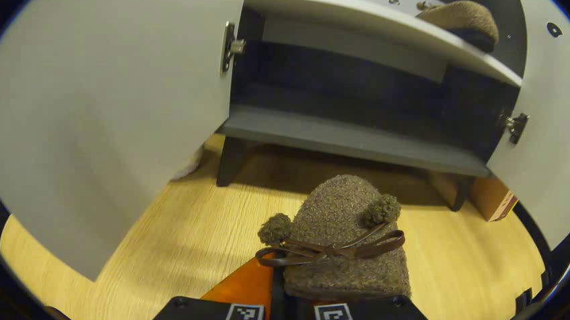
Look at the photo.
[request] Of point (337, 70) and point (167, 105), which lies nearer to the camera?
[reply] point (167, 105)
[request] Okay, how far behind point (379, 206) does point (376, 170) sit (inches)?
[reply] 14.3
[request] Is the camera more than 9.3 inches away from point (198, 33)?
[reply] no
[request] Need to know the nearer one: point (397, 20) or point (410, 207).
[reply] point (397, 20)
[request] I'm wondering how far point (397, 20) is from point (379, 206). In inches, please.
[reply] 11.4
